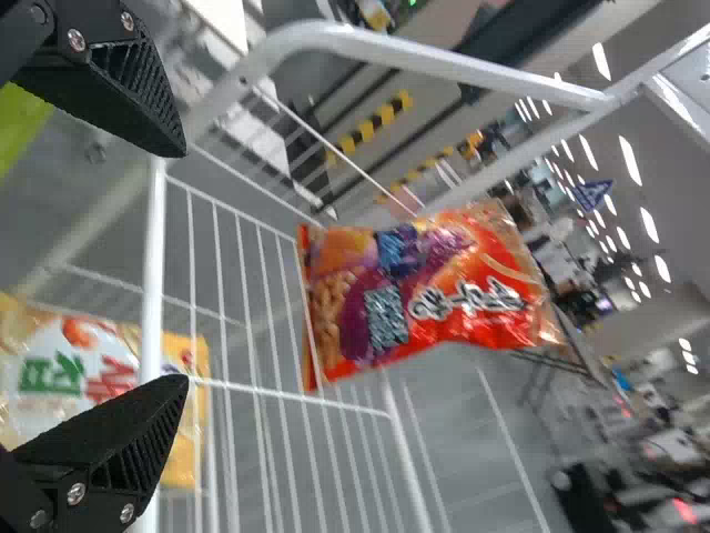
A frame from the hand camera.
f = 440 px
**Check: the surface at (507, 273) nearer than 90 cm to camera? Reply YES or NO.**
YES

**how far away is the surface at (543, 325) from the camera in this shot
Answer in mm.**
Roughly 352 mm.

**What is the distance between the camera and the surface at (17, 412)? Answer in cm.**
I'd say 36 cm.

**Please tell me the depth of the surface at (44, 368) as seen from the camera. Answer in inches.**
I'd say 15 in.

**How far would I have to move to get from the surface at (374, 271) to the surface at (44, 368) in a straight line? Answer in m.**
0.31 m

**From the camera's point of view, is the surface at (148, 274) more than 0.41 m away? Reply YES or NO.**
NO

